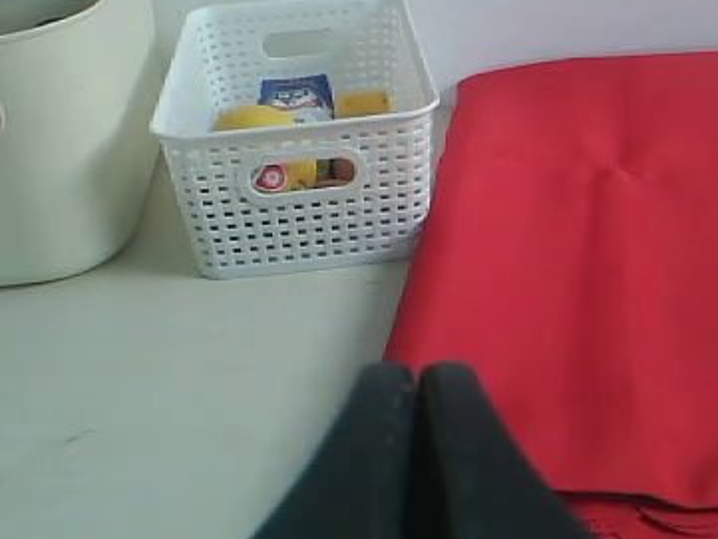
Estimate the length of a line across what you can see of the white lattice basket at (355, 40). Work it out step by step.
Actual span ≈ 13.1 cm
Opposite edges: (163, 147), (431, 122)
Span in the image = √((431 - 163)² + (147 - 122)²) = 269 px
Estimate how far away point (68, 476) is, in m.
0.392
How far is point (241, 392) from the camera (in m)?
0.432
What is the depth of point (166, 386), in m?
0.438
